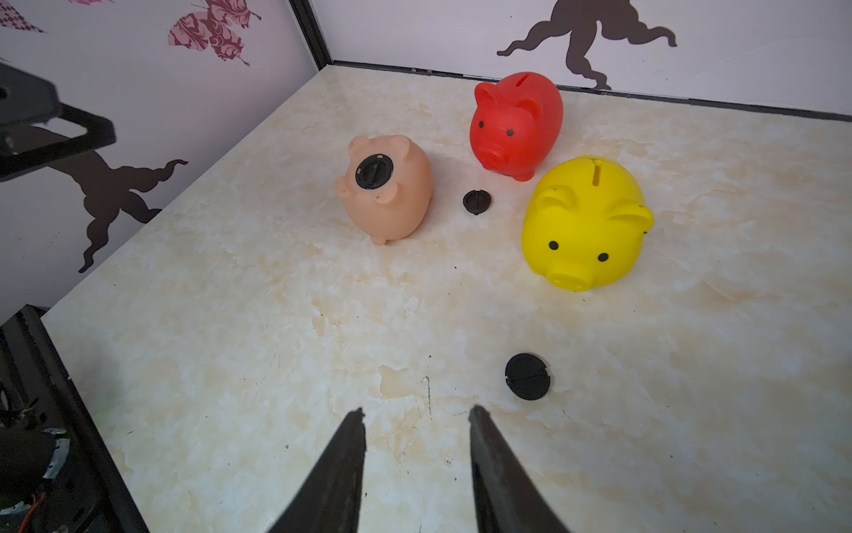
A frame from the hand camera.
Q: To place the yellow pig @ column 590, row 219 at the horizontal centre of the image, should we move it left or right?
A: left
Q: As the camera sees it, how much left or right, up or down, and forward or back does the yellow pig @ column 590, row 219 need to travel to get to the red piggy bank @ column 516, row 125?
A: 2.5 centimeters to the left, 10.8 centimeters up, 9.7 centimeters forward
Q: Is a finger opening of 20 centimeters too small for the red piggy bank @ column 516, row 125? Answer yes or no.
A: no
